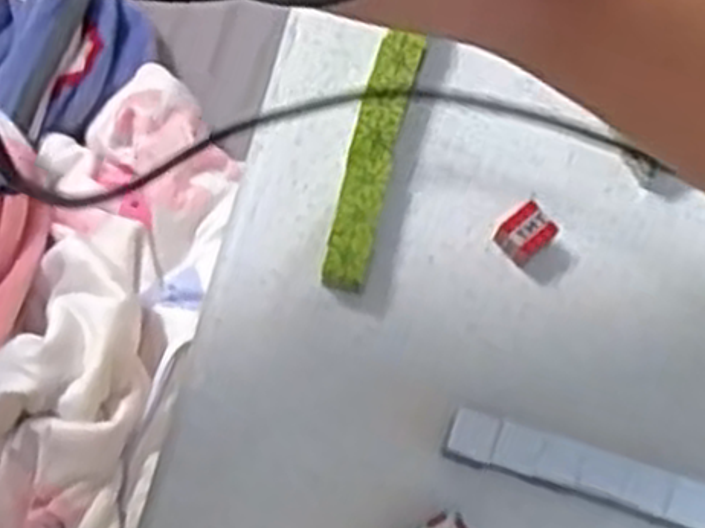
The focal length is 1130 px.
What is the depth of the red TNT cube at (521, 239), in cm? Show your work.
Opposite edges: (501, 253), (545, 213)
Actual size ≈ 2.8 cm
Apparent size = sqrt((545 - 501)^2 + (253 - 213)^2) = 59 px
Distance = focal length * actual size / apparent size = 1130 * 2.8 / 59 = 53.6 cm
